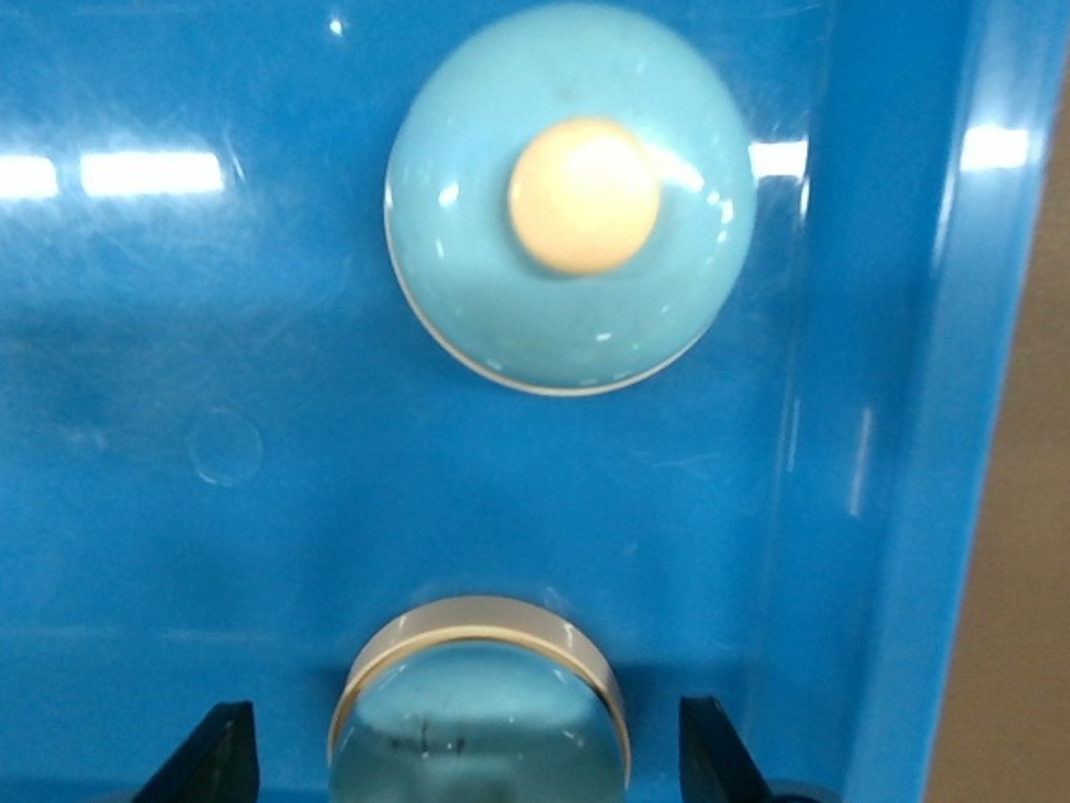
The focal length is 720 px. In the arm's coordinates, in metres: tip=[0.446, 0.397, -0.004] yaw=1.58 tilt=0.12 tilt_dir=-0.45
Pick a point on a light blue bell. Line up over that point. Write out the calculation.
Light blue bell: pixel (480, 744)
Where the gripper would land: (467, 712)
Error right in the picture ≈ 0.006 m
Error up in the picture ≈ 0.016 m (as if seen from straight overhead; perspective puts the point's pixel below the landing spot)
Picture right, in the arm's axes = (cos(yaw), sin(yaw)) = (cos(1.58), sin(1.58)) = (-0.009, 1.000)
Picture up, in the arm's axes = (-sin(yaw), cos(yaw)) = (-1.000, -0.009)
Move = error right × picture right + error up × picture up = 0.006 × (-0.009, 1.000) + 0.016 × (-1.000, -0.009) = (-0.016, 0.006) m
Target = tip + move = (0.446, 0.397) + (-0.016, 0.006) = (0.430, 0.403) m
Distance to move = √((-0.016)² + 0.006²) = 0.017 m
Lined up before moving (within 0.02 m)? 0.017 < 0.02, so yes
